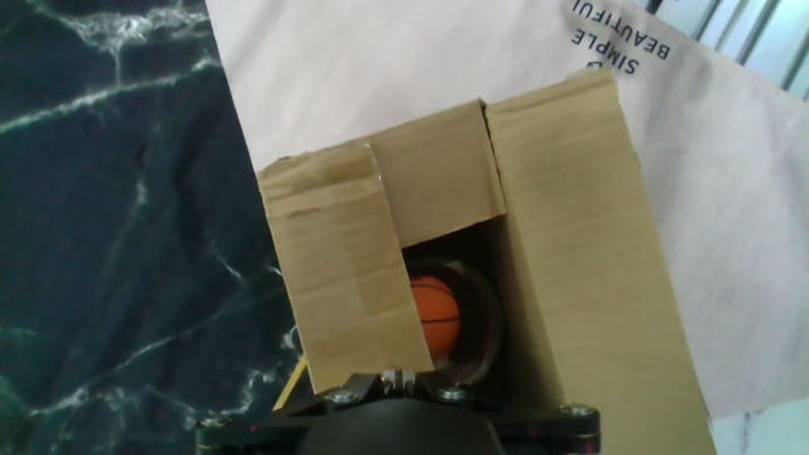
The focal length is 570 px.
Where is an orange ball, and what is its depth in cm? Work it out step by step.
Position in the image: (434, 297)
Edge pixels: (428, 277), (449, 350)
Size in the image = √((449 − 428)² + (350 − 277)²) = 76 px
Actual size ≈ 4.7 cm
Distance = focal length × actual size / size in the image = 570 × 4.7 / 76 = 35.2 cm
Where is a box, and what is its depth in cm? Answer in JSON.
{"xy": [515, 169], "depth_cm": 26.9}
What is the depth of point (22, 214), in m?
0.38
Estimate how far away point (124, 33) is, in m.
0.39
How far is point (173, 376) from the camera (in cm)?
38.5
